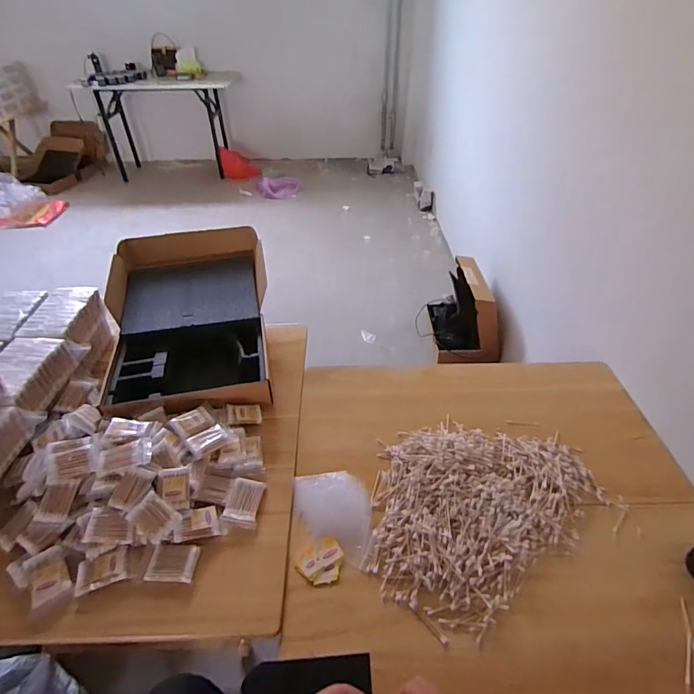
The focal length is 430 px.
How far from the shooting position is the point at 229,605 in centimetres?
71.2

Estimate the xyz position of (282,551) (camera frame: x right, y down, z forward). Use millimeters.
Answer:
(-115, 364, 757)

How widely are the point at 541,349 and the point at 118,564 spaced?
4.762 feet

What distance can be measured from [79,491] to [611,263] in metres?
1.445

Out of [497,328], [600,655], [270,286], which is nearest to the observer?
[600,655]

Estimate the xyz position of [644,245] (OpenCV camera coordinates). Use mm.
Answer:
(789, -269, 1130)

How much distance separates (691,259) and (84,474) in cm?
136.8

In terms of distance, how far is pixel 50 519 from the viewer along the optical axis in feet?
2.465

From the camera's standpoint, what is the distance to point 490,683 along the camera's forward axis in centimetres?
61.3

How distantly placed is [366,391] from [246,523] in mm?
436

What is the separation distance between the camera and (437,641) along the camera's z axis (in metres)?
0.649

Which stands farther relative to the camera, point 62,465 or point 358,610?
point 62,465

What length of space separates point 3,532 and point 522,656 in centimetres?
89.4

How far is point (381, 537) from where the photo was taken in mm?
759

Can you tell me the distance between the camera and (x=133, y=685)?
1.002 metres

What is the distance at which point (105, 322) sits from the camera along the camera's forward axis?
3.814 feet

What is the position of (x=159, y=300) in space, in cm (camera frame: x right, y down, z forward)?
(-50.4, -12.6, 114.8)

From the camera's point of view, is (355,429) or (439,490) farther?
(355,429)

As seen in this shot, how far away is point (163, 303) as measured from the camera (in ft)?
3.734

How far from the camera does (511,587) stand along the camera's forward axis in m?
0.704

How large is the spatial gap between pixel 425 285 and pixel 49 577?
226.2 centimetres

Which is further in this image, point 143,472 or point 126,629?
point 143,472

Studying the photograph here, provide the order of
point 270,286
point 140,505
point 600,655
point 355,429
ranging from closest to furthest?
point 600,655
point 140,505
point 355,429
point 270,286
